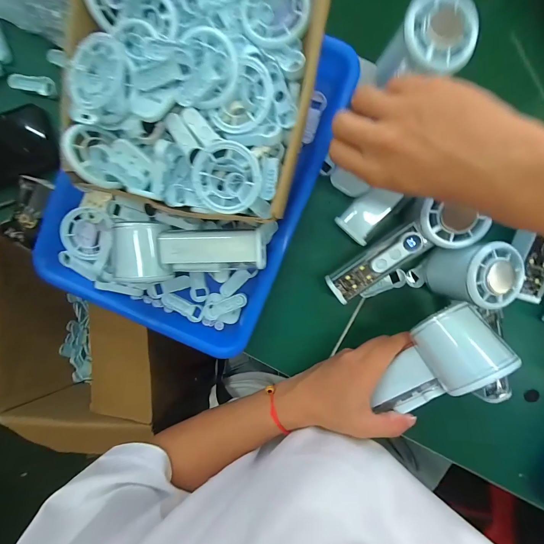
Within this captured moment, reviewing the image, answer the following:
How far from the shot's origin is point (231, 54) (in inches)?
8.83

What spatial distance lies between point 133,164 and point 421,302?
1.052 feet

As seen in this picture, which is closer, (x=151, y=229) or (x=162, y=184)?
(x=162, y=184)

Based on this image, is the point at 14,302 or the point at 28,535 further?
the point at 14,302

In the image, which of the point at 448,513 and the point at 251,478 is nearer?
the point at 448,513

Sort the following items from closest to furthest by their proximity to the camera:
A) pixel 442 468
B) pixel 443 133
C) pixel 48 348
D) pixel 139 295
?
pixel 443 133
pixel 139 295
pixel 442 468
pixel 48 348

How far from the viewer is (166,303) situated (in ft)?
1.066

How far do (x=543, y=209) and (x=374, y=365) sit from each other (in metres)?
0.171

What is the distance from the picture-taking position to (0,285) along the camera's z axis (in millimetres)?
578

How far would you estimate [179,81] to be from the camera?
0.735 ft

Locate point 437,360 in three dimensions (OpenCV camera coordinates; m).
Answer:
(0.137, 0.073, 0.237)

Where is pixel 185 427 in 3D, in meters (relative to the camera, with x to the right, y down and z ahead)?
(-0.093, 0.167, 0.306)

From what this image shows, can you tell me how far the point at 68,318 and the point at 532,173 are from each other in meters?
0.947

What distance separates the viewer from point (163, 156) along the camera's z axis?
0.796 ft

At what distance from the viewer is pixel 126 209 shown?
32.0 cm

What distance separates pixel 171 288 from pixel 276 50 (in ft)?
0.820

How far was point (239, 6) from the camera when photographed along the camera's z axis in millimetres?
233

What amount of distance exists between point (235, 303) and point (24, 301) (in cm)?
59.4

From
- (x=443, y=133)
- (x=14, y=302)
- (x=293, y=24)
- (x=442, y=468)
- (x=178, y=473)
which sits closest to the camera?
(x=443, y=133)

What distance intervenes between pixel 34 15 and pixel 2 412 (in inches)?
26.08

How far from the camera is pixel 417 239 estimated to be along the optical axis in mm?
263

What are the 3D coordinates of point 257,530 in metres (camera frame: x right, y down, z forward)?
(-0.009, 0.165, 0.182)

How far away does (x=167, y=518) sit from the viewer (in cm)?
20.1
